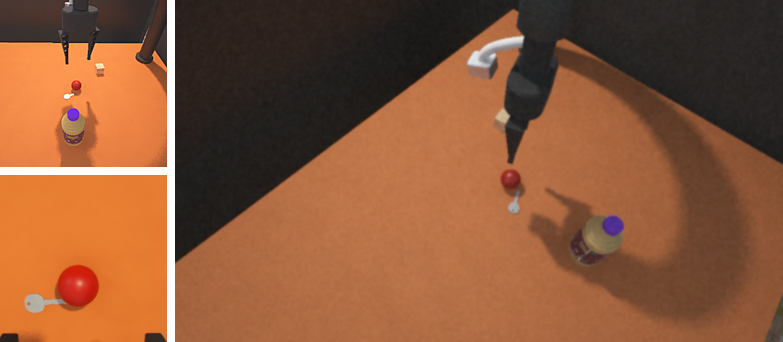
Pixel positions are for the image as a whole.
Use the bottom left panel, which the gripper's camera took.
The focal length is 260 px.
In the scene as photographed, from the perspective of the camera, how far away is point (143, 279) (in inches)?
11.27

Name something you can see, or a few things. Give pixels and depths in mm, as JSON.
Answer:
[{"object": "key", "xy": [39, 302], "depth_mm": 292}, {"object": "ball", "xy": [77, 286], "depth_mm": 246}]

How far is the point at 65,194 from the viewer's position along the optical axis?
0.886 ft

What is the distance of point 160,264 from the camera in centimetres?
28.2

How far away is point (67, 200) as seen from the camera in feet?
0.890

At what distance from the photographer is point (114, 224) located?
27.5 centimetres

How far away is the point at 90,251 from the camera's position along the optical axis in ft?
0.923

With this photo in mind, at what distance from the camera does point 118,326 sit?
29.8 centimetres
